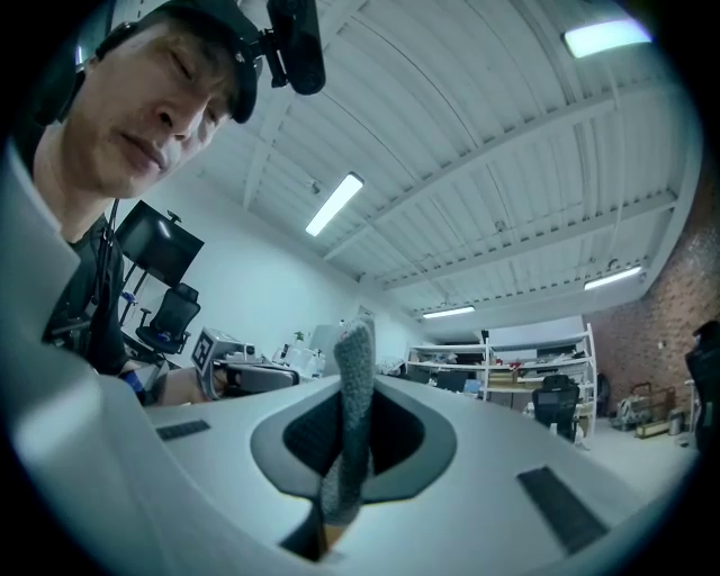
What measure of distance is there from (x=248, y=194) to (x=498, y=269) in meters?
4.099

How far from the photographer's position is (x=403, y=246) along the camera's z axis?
2.563 meters

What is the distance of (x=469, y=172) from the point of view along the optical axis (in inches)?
53.02

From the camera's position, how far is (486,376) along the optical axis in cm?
230.6

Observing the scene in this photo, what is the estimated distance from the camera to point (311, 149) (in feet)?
5.008

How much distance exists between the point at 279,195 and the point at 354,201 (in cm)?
112.0

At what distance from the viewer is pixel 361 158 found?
5.085 ft

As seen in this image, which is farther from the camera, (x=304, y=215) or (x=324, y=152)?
(x=304, y=215)

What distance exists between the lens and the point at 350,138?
4.547 feet

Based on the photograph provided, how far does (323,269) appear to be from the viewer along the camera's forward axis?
3.080 metres

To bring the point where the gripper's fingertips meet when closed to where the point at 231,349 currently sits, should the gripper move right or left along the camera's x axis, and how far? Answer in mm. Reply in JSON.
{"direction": "left", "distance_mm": 201}

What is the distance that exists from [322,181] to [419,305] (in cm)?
331.5

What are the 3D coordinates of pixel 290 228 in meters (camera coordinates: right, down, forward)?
(-1.175, -0.999, 2.767)

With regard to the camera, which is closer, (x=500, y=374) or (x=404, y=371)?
(x=404, y=371)

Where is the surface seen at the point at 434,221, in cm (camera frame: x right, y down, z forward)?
(98.8, -83.9, 200.1)

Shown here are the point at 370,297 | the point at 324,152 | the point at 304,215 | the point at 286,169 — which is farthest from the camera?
the point at 370,297

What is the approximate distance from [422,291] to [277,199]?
314.6cm

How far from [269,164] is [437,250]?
2622 mm

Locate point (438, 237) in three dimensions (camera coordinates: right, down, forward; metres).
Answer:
(1.130, -0.681, 2.219)

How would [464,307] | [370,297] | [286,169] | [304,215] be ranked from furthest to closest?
[370,297] > [464,307] > [304,215] > [286,169]

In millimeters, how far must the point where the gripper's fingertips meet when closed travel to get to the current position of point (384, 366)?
1979

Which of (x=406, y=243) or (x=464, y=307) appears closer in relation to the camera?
(x=406, y=243)

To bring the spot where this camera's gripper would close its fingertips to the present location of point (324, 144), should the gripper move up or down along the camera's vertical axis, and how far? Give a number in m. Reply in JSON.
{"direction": "up", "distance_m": 1.548}

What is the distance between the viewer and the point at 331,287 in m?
3.078

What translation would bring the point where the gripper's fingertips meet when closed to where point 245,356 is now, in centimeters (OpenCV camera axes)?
(-18.1, 6.4, 13.6)

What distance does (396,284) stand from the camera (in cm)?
338.2

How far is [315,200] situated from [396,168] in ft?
3.793
